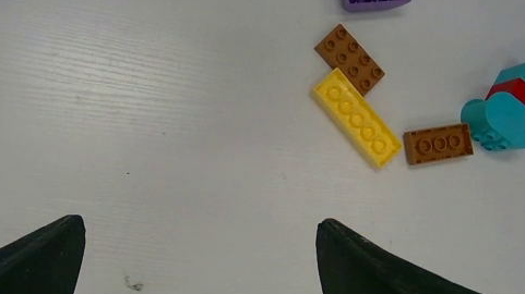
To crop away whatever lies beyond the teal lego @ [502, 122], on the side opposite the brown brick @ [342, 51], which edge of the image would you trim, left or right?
right
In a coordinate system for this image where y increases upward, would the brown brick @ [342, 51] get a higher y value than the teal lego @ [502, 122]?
yes
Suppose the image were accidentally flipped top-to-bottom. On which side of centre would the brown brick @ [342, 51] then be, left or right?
right
